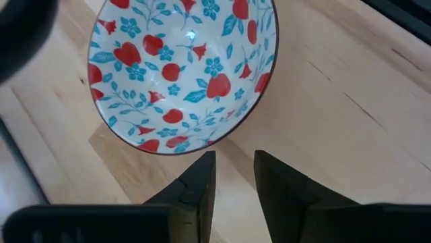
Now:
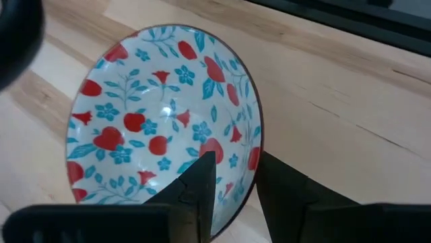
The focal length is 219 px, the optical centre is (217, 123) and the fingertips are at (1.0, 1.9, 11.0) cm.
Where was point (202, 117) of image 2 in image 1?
[217, 52]
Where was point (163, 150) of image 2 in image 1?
[174, 77]
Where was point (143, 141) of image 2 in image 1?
[157, 65]
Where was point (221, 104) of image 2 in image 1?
[238, 43]
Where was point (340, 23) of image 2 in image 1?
out of view
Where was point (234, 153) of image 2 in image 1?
[241, 88]
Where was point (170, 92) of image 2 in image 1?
[191, 22]
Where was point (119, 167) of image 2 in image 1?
[133, 82]
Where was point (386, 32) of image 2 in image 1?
[401, 12]
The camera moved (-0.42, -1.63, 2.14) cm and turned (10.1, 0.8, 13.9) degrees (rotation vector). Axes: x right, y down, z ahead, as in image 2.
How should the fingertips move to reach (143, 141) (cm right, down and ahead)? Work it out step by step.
Same point in image 1: (157, 65)
Lens distortion: small
Without the rotation = (157, 65) rotated by (-10.1, -0.8, -13.9) degrees = (148, 120)
Parallax in y = 120 - 141 = -21 px
Pixels from centre = 120 - 123 = -3 px
Depth = (focal length * move down - pixels from centre * move ahead) / parallax = (219 * (-1.63) - (-3) * 2.14) / (-21) = (-356.97 - (-6.42)) / (-21) = -350.55 / (-21) = 16.7 cm
Right of the camera = (x - centre x) * depth / focal length = (143 - 217) * 16.7 / 219 = -5.6 cm
Down from the camera = (y - centre y) * depth / focal length = (141 - 123) * 16.7 / 219 = 1.4 cm
From the fingertips = (right, down, depth) - fingertips = (-5.6, 1.4, 16.7) - (1.0, 1.9, 11.0) = (-6.6, -0.5, 5.7) cm
Between the fingers? no
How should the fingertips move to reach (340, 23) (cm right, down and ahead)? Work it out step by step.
Same point in image 1: out of view, so can't triangulate
Estimated depth ~ 14.1 cm
Right of the camera ~ 8.1 cm
Down from the camera ~ -6.6 cm
From the fingertips = (right, down, depth) - fingertips = (8.1, -6.6, 14.1) - (1.0, 1.9, 11.0) = (7.1, -8.5, 3.1) cm
Between the fingers? no
